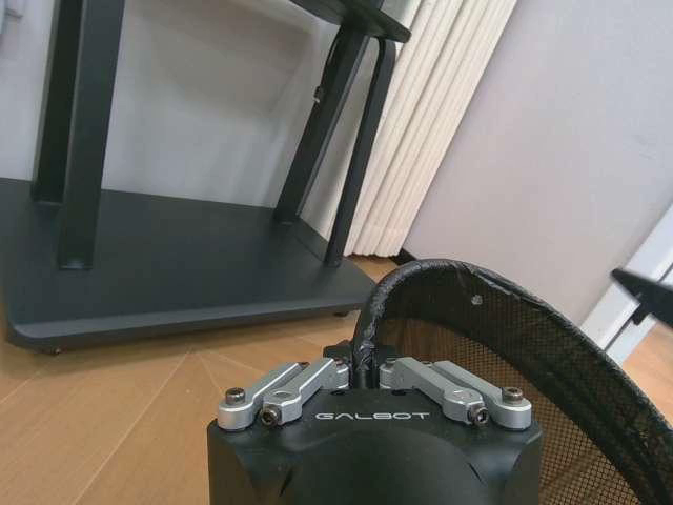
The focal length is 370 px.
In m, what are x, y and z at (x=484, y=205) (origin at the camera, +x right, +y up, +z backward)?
(0.460, 0.145, -1.075)

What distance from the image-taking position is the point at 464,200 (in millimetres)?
1111

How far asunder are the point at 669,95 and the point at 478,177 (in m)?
0.43

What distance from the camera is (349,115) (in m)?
0.84

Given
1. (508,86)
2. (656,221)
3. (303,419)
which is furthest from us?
(508,86)

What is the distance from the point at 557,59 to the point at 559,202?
379mm

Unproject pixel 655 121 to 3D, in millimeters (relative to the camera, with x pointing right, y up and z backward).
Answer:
(755, 308, -839)

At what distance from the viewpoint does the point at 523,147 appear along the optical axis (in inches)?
39.82

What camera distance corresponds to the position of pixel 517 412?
0.12 m

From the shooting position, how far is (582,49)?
0.93m

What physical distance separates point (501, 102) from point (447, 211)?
33.9 cm

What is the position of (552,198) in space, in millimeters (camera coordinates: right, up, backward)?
(597, 151, -968)

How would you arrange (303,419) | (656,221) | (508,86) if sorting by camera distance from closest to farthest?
(303,419) < (656,221) < (508,86)

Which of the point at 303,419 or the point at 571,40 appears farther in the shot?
the point at 571,40

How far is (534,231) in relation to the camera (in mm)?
994

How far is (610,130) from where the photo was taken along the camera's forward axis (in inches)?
35.07

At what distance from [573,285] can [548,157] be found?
0.34 metres

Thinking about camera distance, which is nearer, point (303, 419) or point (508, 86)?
point (303, 419)

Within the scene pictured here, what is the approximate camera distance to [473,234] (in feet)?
3.59

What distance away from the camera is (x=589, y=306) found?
908 mm

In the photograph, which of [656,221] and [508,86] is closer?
[656,221]

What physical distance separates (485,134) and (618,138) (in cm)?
31.4

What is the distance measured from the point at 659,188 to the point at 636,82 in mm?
259
